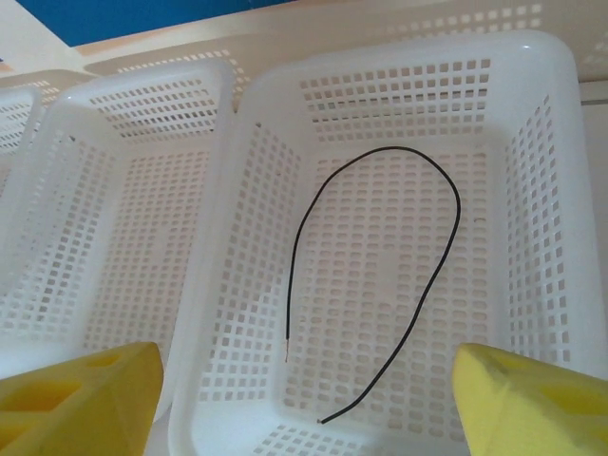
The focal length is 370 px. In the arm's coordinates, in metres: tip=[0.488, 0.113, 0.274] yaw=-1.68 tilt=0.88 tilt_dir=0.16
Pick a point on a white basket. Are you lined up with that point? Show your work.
White basket: pixel (488, 104)
Going straight down, the gripper lands at: (397, 370)
Offset right in the picture ≈ 0.101 m
Offset up in the picture ≈ 0.217 m
Picture right, in the arm's axes = (cos(yaw), sin(yaw)) = (cos(-1.68), sin(-1.68)) = (-0.109, -0.994)
Picture up, in the arm's axes = (-sin(yaw), cos(yaw)) = (0.994, -0.109)
Move = offset right × picture right + offset up × picture up = 0.101 × (-0.109, -0.994) + 0.217 × (0.994, -0.109) = (0.205, -0.124) m
Goal = tip + move = (0.488, 0.113) + (0.205, -0.124) = (0.693, -0.011) m
Length of the move = √(0.205² + (-0.124)²) = 0.240 m
Lined up (within 0.02 m)? 0.240 ≥ 0.02, so no
